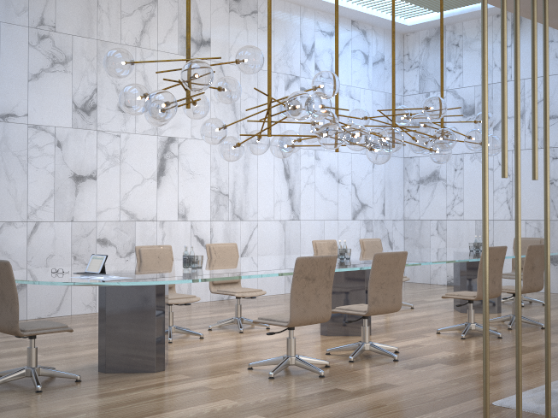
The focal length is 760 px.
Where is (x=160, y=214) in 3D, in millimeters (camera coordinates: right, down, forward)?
(-1743, 88, 11122)

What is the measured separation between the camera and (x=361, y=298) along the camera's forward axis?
8362mm

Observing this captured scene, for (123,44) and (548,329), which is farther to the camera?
(123,44)

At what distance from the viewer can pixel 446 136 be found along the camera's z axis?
9.05 meters

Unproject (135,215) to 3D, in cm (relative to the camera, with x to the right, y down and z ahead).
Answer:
(-205, 10, 1082)

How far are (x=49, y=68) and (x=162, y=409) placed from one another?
6122mm

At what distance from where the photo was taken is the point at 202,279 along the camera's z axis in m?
5.89

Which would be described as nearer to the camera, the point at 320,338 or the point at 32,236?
the point at 320,338

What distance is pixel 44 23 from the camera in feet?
32.3

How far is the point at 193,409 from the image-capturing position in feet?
17.1

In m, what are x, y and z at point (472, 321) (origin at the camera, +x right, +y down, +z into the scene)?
(2.15, 1.26, 8.45)

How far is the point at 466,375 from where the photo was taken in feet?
20.7

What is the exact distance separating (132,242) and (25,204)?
66.9 inches

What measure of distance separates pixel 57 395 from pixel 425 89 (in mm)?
11003

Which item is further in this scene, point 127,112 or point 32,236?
point 32,236

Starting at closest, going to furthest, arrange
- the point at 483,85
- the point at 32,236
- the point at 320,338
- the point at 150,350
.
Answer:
the point at 483,85 < the point at 150,350 < the point at 320,338 < the point at 32,236

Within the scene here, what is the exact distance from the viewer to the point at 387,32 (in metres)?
14.9

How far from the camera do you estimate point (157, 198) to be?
1109 centimetres

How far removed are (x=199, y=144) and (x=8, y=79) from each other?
3109 millimetres

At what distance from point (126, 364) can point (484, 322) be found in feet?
14.0

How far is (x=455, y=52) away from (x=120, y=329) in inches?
398

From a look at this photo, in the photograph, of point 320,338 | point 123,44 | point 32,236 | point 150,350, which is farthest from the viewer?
point 123,44

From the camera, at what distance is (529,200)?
13.3 meters
